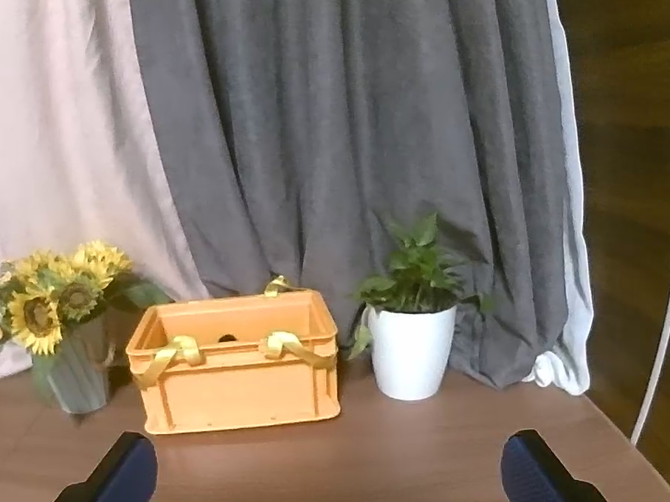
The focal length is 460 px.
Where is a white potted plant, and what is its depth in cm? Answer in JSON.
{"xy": [409, 321], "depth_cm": 63.6}
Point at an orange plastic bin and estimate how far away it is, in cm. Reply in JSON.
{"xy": [240, 361], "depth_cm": 59.5}
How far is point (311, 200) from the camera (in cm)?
70.4
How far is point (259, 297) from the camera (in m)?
0.754
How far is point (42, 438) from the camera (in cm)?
59.4
